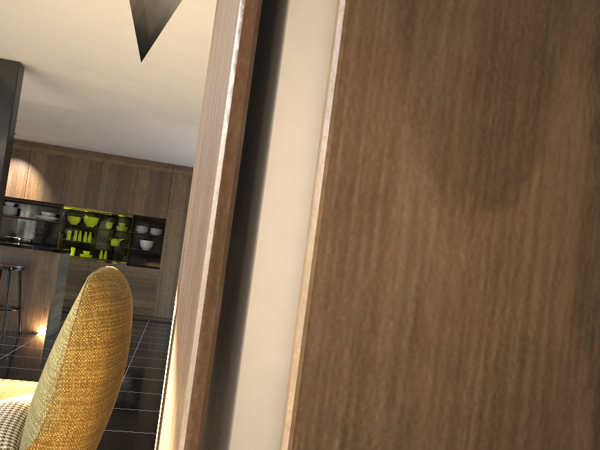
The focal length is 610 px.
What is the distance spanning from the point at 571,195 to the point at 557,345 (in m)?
0.10

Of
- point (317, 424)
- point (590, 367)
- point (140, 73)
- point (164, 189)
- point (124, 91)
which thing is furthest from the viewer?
point (164, 189)

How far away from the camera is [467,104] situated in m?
0.41

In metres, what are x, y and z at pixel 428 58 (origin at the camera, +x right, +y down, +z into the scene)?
(0.08, -0.11, 0.40)

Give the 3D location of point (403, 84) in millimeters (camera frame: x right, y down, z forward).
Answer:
(67, -91, 397)

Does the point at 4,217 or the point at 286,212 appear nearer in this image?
the point at 286,212

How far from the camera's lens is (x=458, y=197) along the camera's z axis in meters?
0.40

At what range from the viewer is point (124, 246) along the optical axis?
35.4 feet

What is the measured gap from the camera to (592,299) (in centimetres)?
42

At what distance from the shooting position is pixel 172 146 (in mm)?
8922

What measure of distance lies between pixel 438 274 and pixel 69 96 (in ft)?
22.8

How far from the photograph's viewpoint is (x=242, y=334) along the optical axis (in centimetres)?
40

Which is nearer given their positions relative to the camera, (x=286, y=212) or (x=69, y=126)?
(x=286, y=212)

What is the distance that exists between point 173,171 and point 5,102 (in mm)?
5089

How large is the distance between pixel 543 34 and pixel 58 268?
760cm

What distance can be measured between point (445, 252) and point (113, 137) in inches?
353

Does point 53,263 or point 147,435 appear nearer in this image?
point 147,435

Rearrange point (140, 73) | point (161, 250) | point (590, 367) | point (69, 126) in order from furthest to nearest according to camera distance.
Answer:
point (161, 250) → point (69, 126) → point (140, 73) → point (590, 367)

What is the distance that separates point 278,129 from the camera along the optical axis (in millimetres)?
401

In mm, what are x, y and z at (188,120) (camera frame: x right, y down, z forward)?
(-1275, -1192, 7065)

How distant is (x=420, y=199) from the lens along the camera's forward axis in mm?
396

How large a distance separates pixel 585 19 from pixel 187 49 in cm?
451

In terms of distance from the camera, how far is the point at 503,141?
41 centimetres
